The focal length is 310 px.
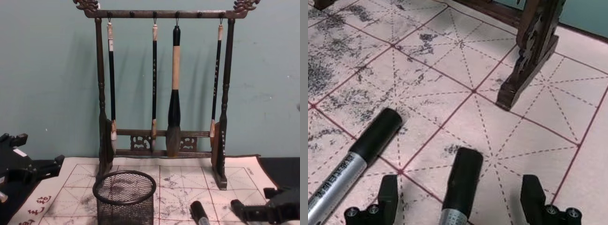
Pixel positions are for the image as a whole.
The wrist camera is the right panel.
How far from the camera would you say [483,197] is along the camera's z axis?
219 mm

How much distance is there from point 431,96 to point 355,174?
9.5cm

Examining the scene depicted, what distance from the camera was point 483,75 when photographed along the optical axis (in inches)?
11.59

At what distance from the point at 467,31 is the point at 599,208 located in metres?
0.211

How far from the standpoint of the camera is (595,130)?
260 mm

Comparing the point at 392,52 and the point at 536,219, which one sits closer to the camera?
the point at 536,219

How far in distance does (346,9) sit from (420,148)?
0.213m

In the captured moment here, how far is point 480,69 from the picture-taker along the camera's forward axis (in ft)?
0.980

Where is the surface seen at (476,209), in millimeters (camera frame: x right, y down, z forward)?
(12, 65, 214)

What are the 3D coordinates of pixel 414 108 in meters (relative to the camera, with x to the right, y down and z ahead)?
(-0.038, -0.004, 0.263)

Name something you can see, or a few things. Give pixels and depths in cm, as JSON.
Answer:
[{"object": "free marker", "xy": [341, 183], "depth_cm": 20.4}]

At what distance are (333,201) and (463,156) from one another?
0.090 m

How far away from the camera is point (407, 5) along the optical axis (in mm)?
364

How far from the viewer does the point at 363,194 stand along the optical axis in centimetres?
21.4

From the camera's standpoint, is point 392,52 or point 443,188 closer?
point 443,188

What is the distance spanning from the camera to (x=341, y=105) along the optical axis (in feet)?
0.856

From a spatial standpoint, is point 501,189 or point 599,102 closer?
point 501,189

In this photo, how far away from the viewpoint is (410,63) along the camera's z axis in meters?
0.298
